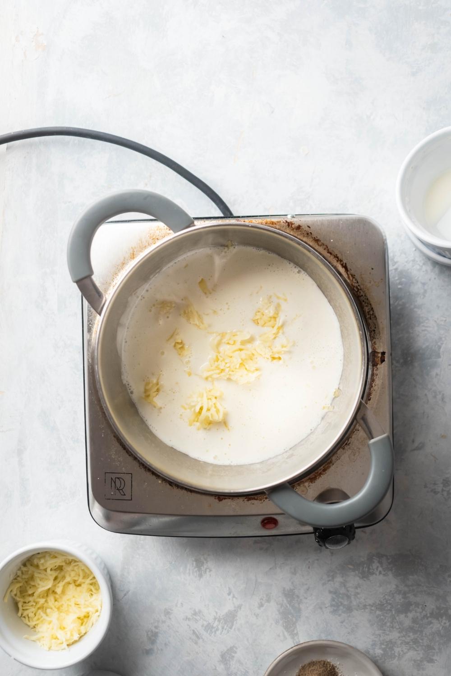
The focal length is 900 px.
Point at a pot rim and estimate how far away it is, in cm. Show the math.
Position in the image: (363, 374)
Endpoints: (120, 281), (351, 427)
Size in pixels = √((351 - 120)² + (427 - 281)²) = 273 px
Actual size ≈ 19.2 cm
Distance = focal length × actual size / size in pixels = 900 × 19.2 / 273 = 63.3 cm
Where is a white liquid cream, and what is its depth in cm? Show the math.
Position in the image: (207, 335)
Endpoints: (124, 323), (337, 386)
Size in pixels = √((337 - 124)² + (386 - 323)²) = 222 px
Actual size ≈ 16.8 cm
Distance = focal length × actual size / size in pixels = 900 × 16.8 / 222 = 68.1 cm
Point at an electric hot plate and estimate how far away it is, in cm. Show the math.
Position in the image: (238, 514)
Endpoints: (128, 531), (376, 225)
Size in pixels = √((376 - 128)² + (531 - 225)²) = 394 px
Actual size ≈ 30.1 cm
Distance = focal length × actual size / size in pixels = 900 × 30.1 / 394 = 68.8 cm
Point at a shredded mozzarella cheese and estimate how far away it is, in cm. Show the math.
Position in the image: (55, 599)
Endpoints: (36, 554), (74, 642)
Size in pixels = √((74 - 36)² + (642 - 554)²) = 96 px
Actual size ≈ 8.0 cm
Distance = focal length × actual size / size in pixels = 900 × 8.0 / 96 = 75.0 cm
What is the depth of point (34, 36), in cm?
79.6
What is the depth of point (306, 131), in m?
0.765
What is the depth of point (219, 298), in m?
0.688
